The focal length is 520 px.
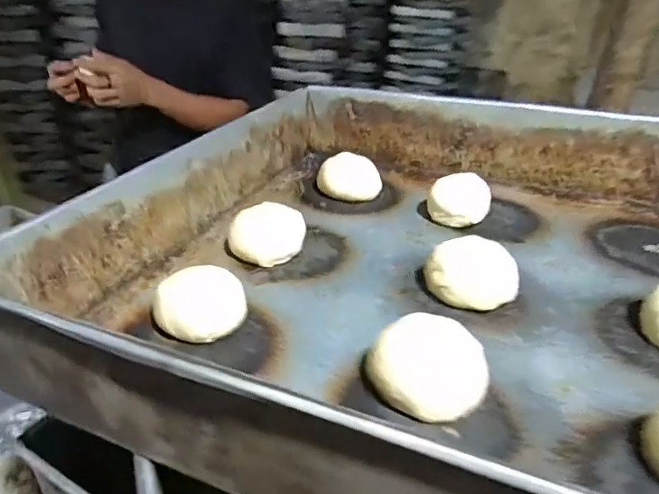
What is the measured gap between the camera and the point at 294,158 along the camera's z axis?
538 mm

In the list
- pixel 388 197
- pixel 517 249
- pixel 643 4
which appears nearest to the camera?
pixel 517 249

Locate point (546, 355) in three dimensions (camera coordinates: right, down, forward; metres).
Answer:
(0.119, 0.061, 0.297)

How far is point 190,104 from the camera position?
1.22m

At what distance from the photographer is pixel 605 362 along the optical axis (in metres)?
0.29

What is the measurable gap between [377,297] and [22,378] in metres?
0.21

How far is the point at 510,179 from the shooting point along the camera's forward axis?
509mm

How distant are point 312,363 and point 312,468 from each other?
10.2cm

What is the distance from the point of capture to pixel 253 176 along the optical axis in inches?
18.35

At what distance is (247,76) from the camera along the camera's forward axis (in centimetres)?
133.6

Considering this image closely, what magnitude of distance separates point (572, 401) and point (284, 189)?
0.997ft

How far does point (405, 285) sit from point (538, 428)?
128 mm

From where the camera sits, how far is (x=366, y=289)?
0.34 meters

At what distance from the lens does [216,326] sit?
28.7 cm

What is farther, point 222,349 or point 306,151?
point 306,151

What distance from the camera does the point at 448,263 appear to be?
33.2cm

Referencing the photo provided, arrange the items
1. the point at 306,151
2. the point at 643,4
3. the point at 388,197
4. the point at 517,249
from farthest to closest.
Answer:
the point at 643,4 > the point at 306,151 > the point at 388,197 > the point at 517,249

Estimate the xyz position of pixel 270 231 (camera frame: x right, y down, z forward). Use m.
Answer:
(-0.043, -0.010, 0.369)

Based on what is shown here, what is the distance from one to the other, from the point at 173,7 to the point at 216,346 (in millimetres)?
1168

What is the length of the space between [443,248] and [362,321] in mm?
74

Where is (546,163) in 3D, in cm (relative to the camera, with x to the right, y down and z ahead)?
(19.2, -7.3, 49.2)

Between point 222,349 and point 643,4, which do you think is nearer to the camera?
point 222,349

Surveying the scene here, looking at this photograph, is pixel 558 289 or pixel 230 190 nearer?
pixel 558 289
